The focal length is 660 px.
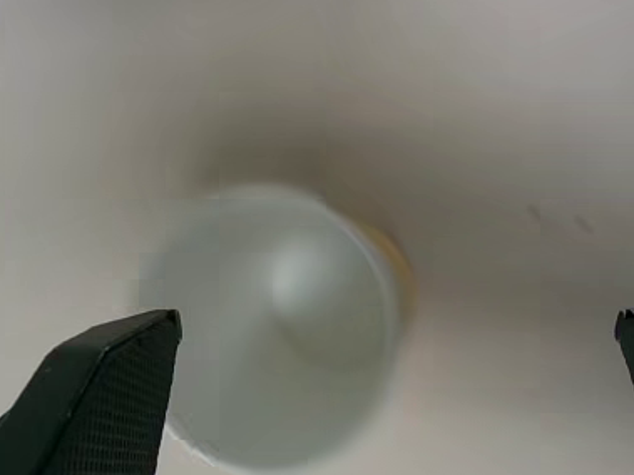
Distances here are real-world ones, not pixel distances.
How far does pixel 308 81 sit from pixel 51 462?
205 millimetres

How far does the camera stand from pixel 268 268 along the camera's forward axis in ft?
0.798

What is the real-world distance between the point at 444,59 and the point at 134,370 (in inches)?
7.25

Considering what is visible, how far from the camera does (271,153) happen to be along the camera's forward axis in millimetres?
253

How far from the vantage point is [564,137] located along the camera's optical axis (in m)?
0.226

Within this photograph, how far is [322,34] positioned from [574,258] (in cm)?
12.1

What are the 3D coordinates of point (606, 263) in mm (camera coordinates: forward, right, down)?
(223, 99, 9)

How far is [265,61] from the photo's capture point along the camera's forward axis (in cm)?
25.3

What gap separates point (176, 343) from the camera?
4.05 inches

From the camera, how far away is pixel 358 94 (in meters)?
0.244

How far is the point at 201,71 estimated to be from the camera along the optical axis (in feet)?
0.853

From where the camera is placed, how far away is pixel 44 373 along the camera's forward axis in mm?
74

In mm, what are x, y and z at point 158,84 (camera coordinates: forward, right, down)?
(266, -63, -60)

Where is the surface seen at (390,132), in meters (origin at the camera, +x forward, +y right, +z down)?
(0.241, 0.027, -0.038)

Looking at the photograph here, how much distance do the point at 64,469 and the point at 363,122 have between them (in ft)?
0.642

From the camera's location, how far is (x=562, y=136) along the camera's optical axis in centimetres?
22.6

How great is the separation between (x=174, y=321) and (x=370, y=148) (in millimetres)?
153

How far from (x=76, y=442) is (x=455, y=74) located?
0.200 metres
